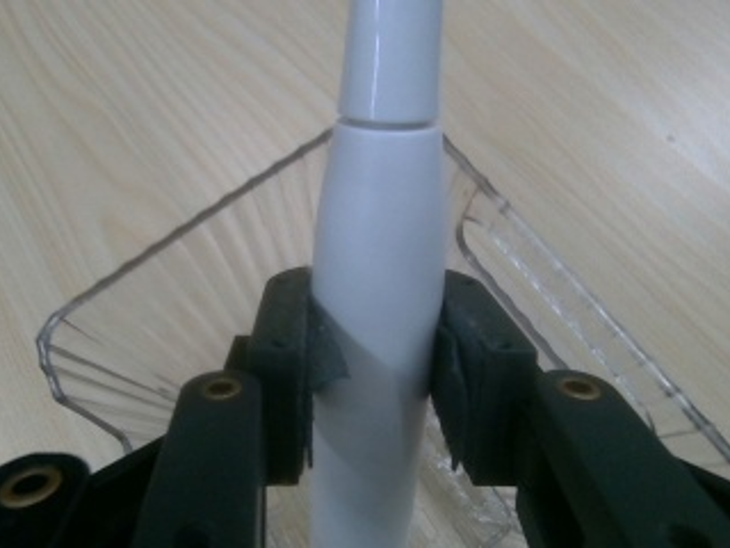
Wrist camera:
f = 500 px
Input: Report the depth value at the toothbrush near 379,240. Tell me briefly.
Output: Depth: 3.2 inches.
Input: Report the depth value at the point at 500,478. Tell me briefly.
Output: Depth: 3.1 inches.
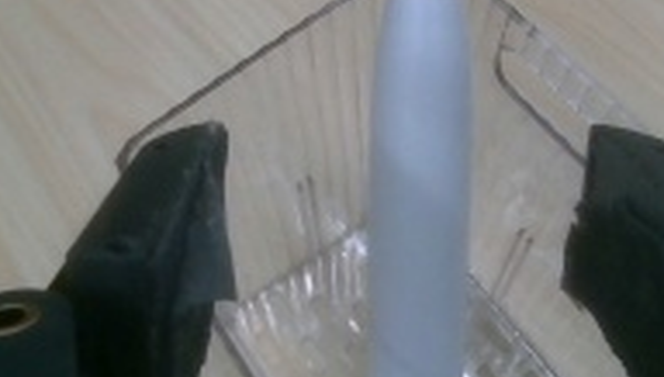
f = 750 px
Input: Report the depth value at the point at 70,5. Tell me briefly.
Output: Depth: 12.6 inches.
Input: Report the depth value at the point at 22,202. Tell me briefly.
Output: Depth: 10.9 inches.
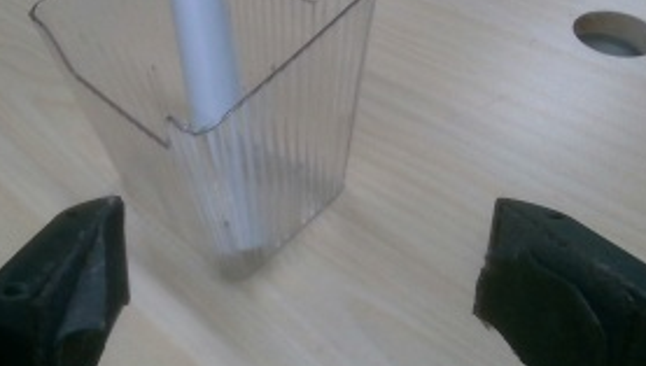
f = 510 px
Input: Report the depth value at the toothbrush handle near 201,31. Tell me briefly.
Output: Depth: 8.3 inches.
Input: Report the depth value at the point at 516,10. Tell me briefly.
Output: Depth: 14.6 inches.
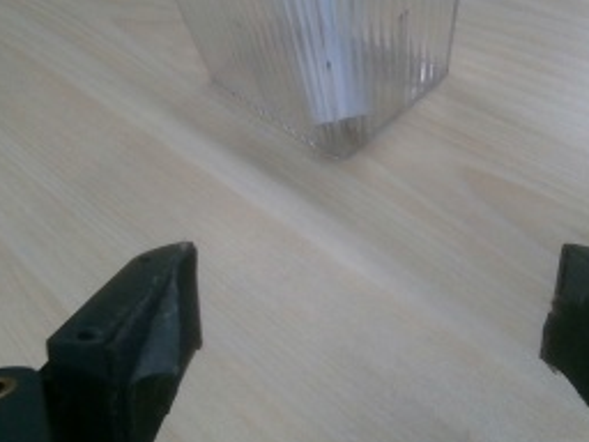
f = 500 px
Input: Report the depth value at the toothbrush near 339,58. Tell me briefly.
Output: Depth: 7.0 inches.
Input: Report the depth value at the point at 132,233. Tell me briefly.
Output: Depth: 8.5 inches.
